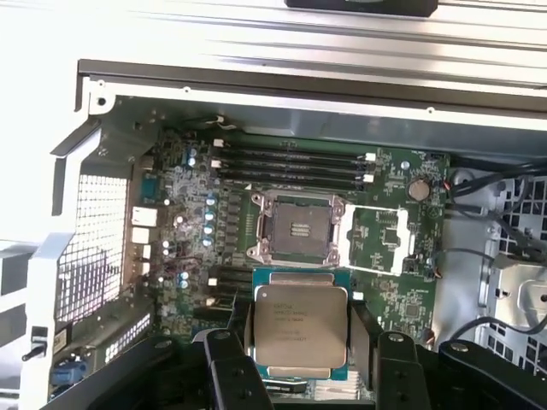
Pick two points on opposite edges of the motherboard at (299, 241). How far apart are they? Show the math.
Actual size ≈ 27.8 cm
Edges: (160, 230), (434, 252)
Size in pixels = √((434 - 160)² + (252 - 230)²) = 275 px
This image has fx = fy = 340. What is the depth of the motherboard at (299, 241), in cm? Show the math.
Depth = focal length · actual size / size in pixels = 340 · 27.8 / 275 = 34.4 cm
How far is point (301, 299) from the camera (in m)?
0.16
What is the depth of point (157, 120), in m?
0.29
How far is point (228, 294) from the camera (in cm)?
33.7
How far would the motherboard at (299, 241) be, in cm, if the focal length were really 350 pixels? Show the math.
Depth = focal length · actual size / size in pixels = 350 · 27.8 / 275 = 35.4 cm
